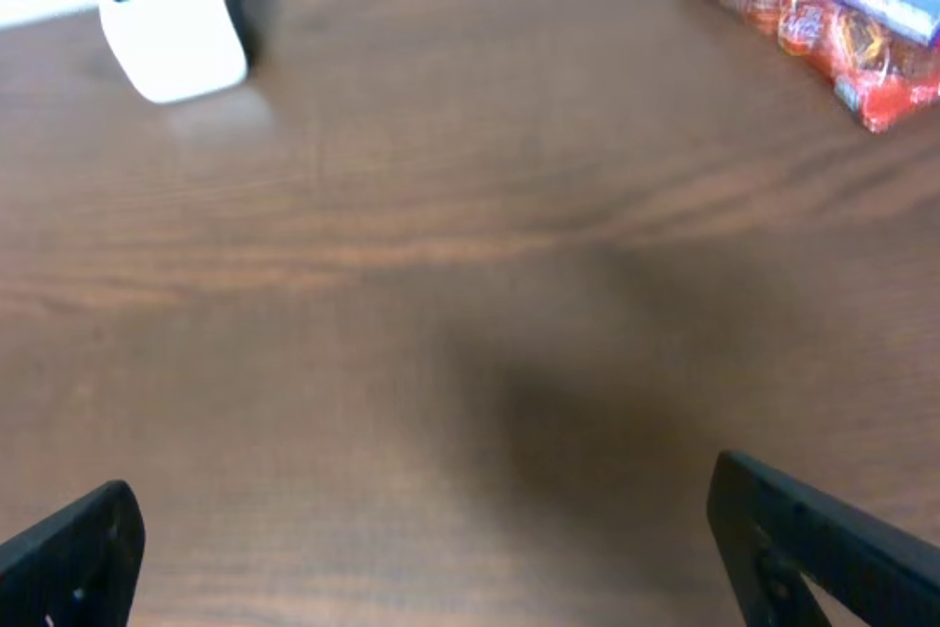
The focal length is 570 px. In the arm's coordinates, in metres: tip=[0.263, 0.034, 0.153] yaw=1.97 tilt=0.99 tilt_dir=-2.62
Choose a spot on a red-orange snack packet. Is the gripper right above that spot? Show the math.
Red-orange snack packet: pixel (890, 75)
Spot straight below the gripper: (479, 599)
Error right in the image: about 0.231 m
Error up in the image: about 0.241 m
Image right, in the arm's axes = (cos(yaw), sin(yaw)) = (cos(1.97), sin(1.97)) = (-0.389, 0.921)
Image up, in the arm's axes = (-sin(yaw), cos(yaw)) = (-0.921, -0.389)
Move = error right * image right + error up * image up = 0.231 * (-0.389, 0.921) + 0.241 * (-0.921, -0.389) = (-0.312, 0.119) m
Target = tip + move = (0.263, 0.034) + (-0.312, 0.119) = (-0.049, 0.153) m
Length of the move = sqrt((-0.312)^2 + 0.119^2) = 0.334 m
Lined up (within 0.02 m)? 0.334 >= 0.02, so no
